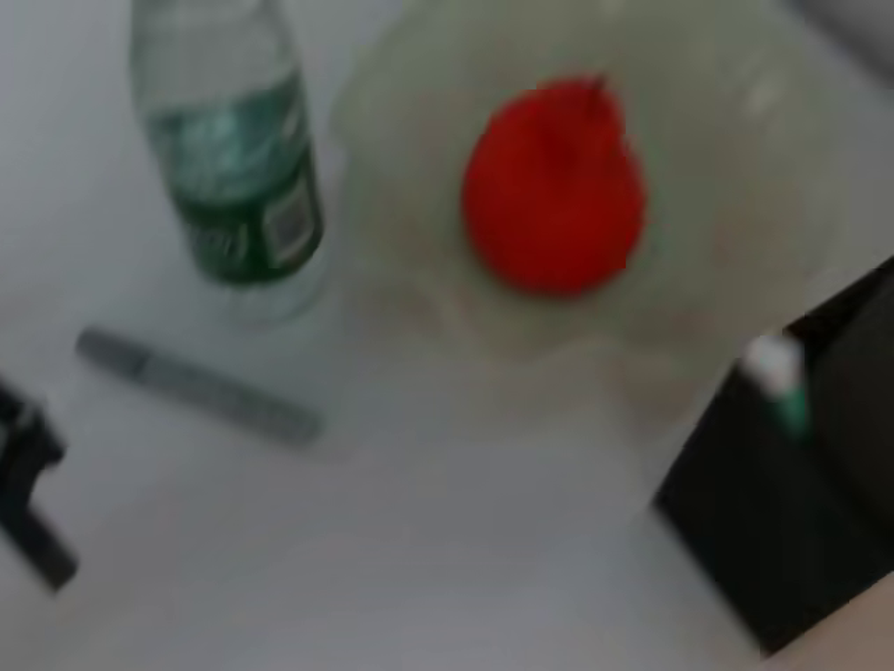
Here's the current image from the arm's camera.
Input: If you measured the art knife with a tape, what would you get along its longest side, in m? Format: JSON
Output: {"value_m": 0.113}
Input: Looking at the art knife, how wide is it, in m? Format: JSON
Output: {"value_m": 0.018}
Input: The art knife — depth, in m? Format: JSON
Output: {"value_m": 0.371}
